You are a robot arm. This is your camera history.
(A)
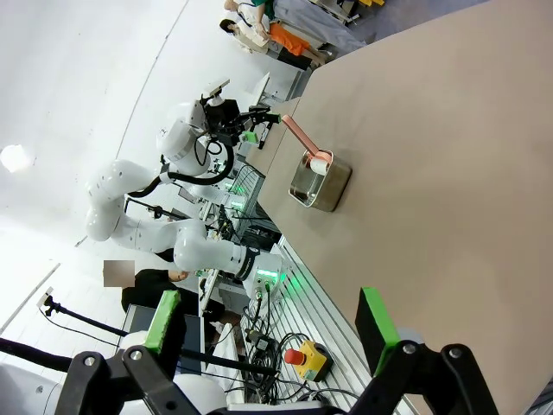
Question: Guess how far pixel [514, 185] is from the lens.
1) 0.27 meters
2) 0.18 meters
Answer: 1)

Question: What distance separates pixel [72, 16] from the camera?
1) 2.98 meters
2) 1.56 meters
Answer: 1)

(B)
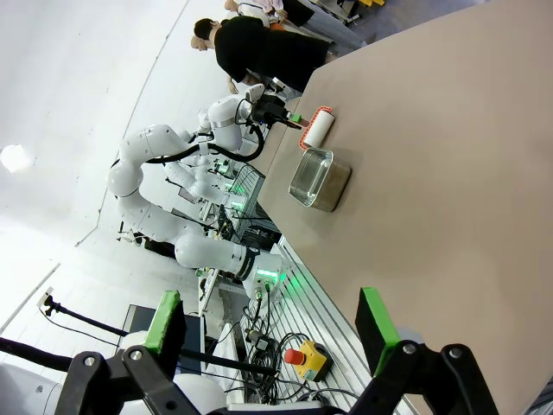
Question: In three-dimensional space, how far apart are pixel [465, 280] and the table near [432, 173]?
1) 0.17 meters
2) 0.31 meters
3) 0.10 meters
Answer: 1)

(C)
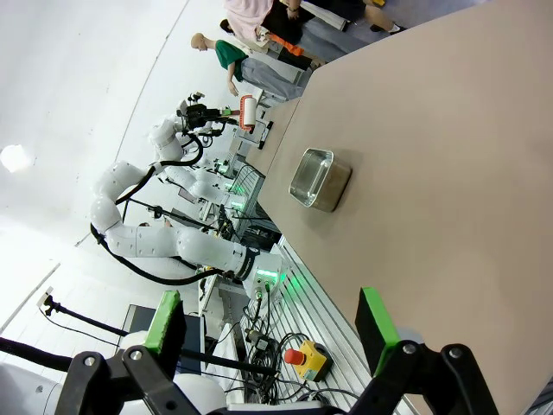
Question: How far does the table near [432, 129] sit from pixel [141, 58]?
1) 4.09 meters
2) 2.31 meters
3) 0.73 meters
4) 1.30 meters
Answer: 1)

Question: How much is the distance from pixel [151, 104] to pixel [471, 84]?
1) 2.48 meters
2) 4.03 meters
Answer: 2)

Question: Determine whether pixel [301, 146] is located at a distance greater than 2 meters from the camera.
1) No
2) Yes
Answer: 1)

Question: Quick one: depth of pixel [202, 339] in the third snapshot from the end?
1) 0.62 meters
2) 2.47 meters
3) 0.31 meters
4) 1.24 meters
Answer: 4)

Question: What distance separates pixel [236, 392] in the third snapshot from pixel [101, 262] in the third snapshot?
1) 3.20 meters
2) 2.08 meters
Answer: 1)

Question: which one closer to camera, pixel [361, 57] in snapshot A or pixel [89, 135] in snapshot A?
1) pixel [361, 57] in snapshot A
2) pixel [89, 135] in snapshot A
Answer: 1)

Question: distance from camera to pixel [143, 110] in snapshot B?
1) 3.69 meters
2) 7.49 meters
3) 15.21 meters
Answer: 1)

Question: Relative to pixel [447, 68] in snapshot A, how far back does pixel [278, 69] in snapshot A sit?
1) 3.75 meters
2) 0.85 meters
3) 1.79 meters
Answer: 1)

